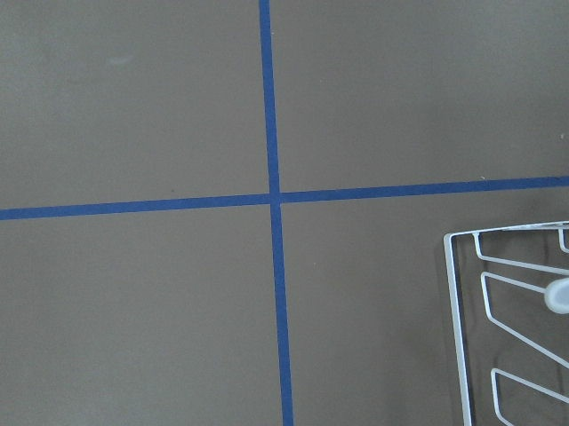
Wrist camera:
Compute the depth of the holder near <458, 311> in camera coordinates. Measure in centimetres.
37.5 centimetres

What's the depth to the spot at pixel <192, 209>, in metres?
0.392 metres

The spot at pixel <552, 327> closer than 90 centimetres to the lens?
yes

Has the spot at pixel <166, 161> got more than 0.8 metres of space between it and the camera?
no

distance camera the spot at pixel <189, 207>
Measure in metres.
0.392 metres

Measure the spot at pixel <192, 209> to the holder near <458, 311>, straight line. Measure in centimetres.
26.3 centimetres

